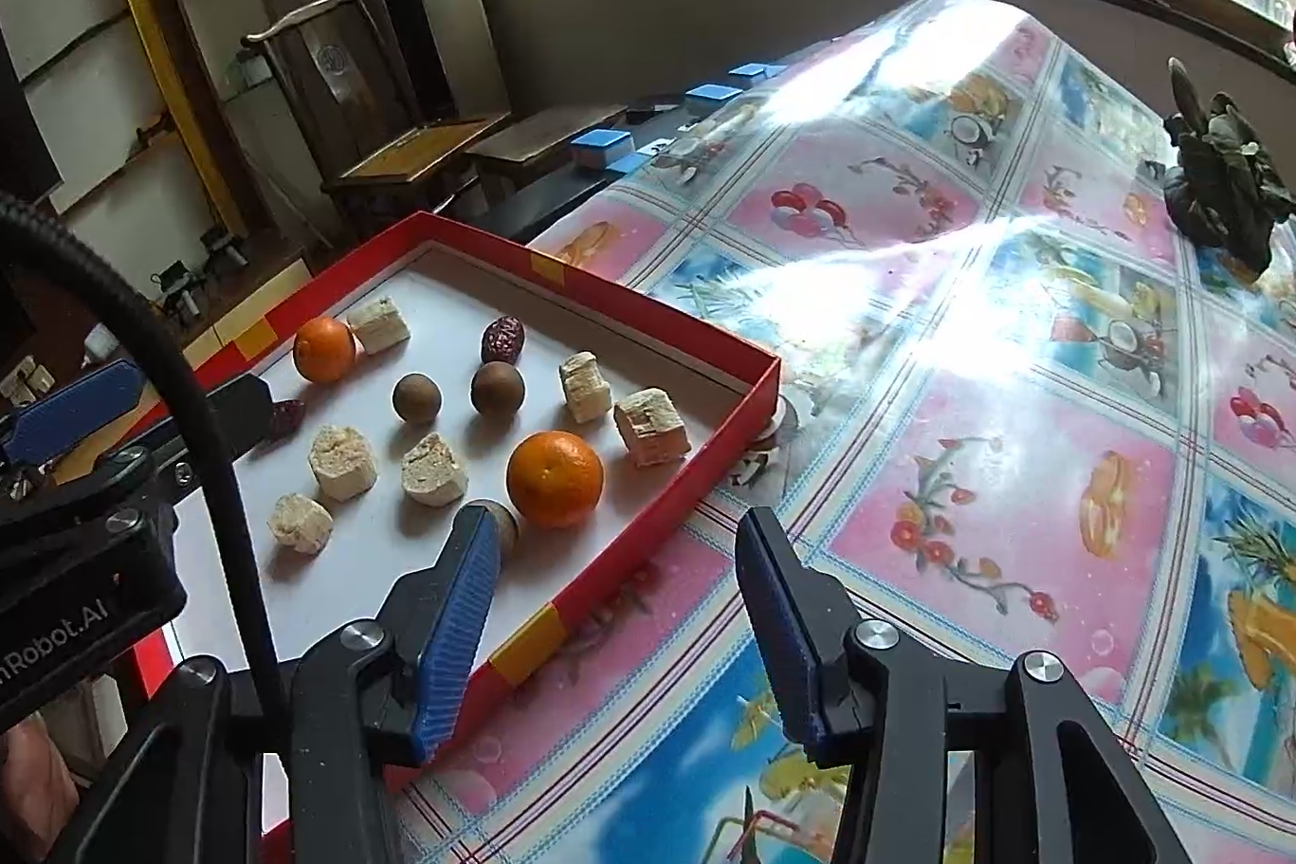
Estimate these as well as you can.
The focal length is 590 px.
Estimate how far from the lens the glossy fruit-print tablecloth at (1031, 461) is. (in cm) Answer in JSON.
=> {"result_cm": 18.8}
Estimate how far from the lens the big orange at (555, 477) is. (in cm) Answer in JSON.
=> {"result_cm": 19.0}
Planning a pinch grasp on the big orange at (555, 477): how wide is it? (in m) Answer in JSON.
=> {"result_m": 0.033}
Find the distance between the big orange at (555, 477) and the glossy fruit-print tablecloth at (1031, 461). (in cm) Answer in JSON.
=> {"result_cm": 18.7}
